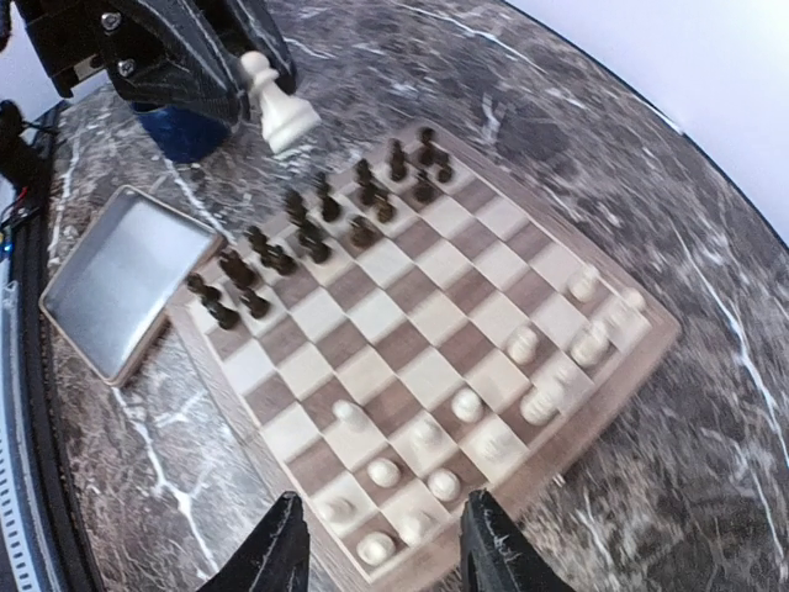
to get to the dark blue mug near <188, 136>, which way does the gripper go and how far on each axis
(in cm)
Left: 20.4 cm, then up: 7.1 cm, then forward: 35.7 cm.
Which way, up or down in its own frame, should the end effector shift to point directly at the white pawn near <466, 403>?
Down.
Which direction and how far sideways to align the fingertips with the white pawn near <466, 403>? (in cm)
Right: 5.0 cm.
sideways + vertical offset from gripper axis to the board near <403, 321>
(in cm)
Right: 1.3 cm, then down: 5.0 cm.
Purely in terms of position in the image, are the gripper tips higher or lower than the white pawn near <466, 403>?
Lower.
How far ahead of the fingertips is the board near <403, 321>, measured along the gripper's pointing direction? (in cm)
Approximately 18.8 cm.
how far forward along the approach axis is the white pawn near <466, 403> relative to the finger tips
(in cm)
Approximately 13.4 cm.
